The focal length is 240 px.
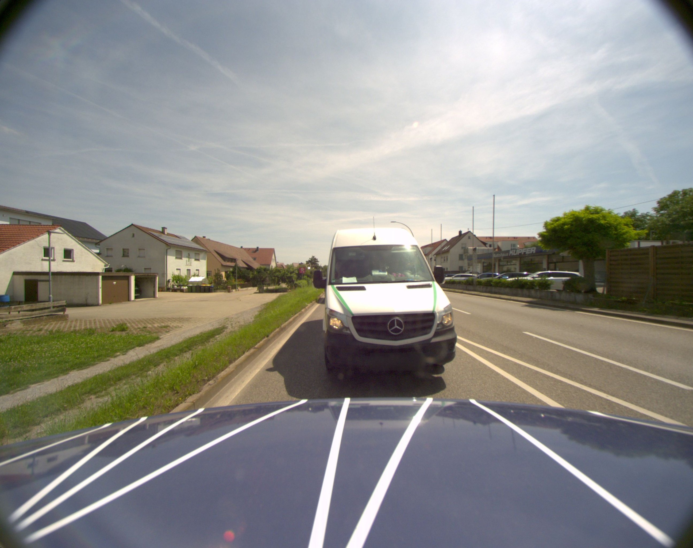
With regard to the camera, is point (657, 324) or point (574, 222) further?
point (574, 222)

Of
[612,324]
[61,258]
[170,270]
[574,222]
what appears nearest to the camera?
[612,324]

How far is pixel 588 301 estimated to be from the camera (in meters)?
9.81

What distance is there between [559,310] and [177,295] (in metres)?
36.1

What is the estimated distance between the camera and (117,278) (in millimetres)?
20084

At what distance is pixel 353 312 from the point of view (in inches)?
131

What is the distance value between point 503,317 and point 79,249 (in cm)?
3368

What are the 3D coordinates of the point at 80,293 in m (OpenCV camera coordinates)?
(-20.10, 1.23, 18.30)

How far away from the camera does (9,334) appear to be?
30.6 ft

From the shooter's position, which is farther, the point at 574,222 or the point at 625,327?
the point at 574,222

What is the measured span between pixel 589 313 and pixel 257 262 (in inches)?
2950

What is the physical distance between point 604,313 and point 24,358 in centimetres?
1733

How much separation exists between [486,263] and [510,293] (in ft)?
86.5

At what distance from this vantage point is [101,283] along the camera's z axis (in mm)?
18528

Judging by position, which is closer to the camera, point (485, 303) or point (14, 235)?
point (485, 303)

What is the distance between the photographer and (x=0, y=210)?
2544 centimetres

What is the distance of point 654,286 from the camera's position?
780cm

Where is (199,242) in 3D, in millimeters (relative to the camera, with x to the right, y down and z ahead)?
(-30416, -7074, 49845)

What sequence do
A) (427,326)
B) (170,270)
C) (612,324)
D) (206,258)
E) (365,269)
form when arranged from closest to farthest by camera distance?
1. (427,326)
2. (365,269)
3. (612,324)
4. (170,270)
5. (206,258)

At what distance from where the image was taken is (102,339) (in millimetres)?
7944

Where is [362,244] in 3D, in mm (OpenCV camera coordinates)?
(291, -628, 4759)

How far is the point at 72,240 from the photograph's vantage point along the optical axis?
71.8 feet

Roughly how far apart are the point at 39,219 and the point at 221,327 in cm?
3798
